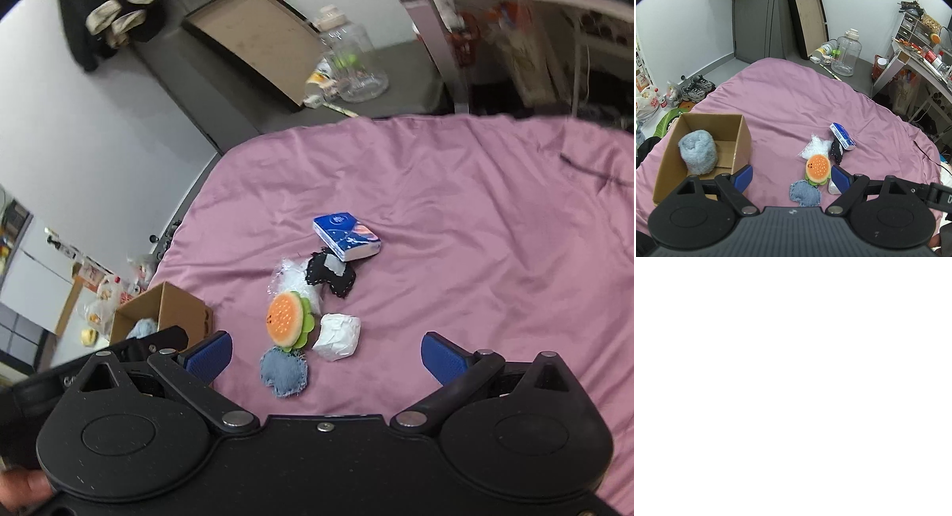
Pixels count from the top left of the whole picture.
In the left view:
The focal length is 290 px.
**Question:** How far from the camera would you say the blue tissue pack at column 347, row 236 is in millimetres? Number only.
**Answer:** 332

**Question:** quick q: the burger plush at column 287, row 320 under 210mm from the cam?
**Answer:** no

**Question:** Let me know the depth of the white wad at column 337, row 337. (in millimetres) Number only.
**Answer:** 274

